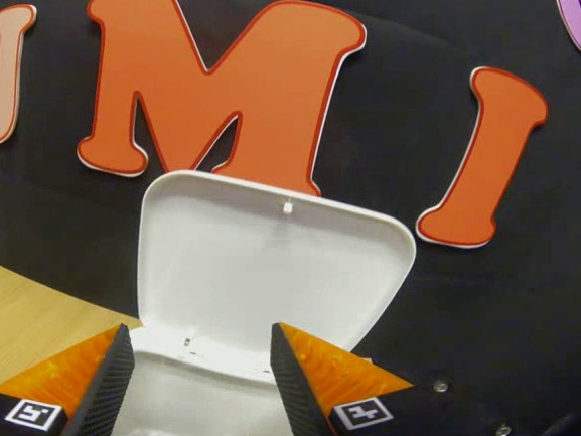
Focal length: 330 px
Input: Checking: how far is the lid @ (x=272, y=264) from my camera right now?
Output: approximately 19.2 centimetres
Input: Which of these is closer to the viewer: the spot at (x=99, y=318) or the spot at (x=280, y=53)?
Output: the spot at (x=280, y=53)
Input: In this picture, how far from the camera is the spot at (x=180, y=223)?
Output: approximately 18.4 centimetres
Input: the spot at (x=366, y=228) vs the spot at (x=438, y=335), which is further away
Output: the spot at (x=438, y=335)
Input: What is the depth value of the spot at (x=170, y=165)?
Output: approximately 37.5 centimetres
Input: Depth reading at the spot at (x=274, y=150)?
Output: approximately 36.6 centimetres
